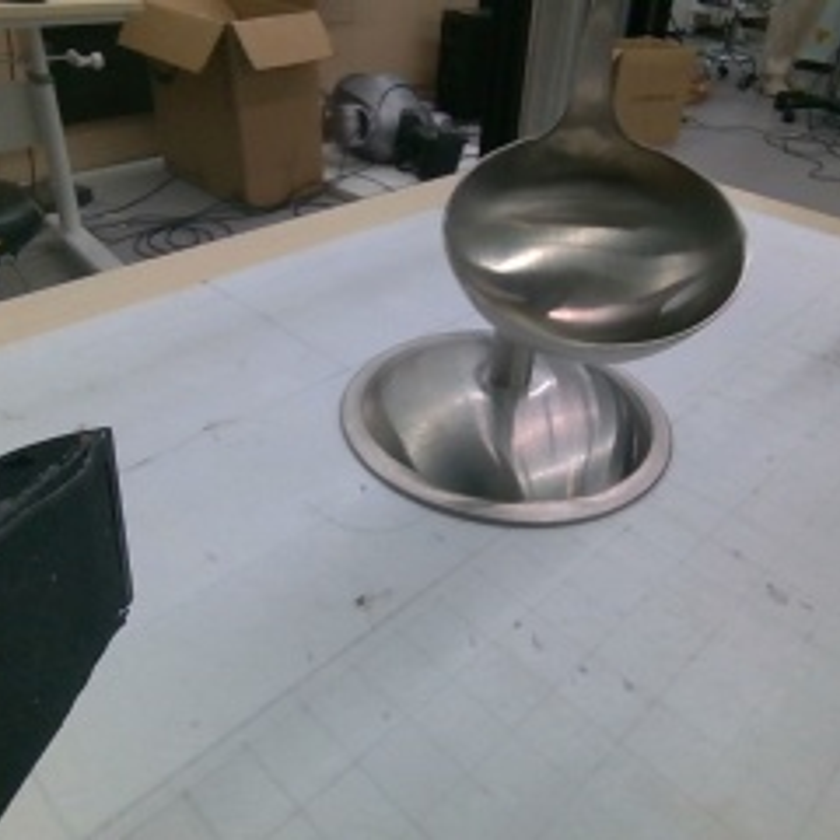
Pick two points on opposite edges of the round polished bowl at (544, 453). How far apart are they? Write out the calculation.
Actual span: about 14.0 cm
Opposite edges: (350, 388), (656, 478)
Apparent span = sqrt((656 - 350)^2 + (478 - 388)^2) = 319 px
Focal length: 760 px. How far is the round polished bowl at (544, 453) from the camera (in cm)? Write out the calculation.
Depth = focal length * actual span / apparent span = 760 * 14.0 / 319 = 33.4 cm
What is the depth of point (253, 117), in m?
2.16
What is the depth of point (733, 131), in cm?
337.4
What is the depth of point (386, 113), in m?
2.51
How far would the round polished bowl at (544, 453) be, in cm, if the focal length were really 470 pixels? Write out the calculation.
Depth = focal length * actual span / apparent span = 470 * 14.0 / 319 = 20.6 cm
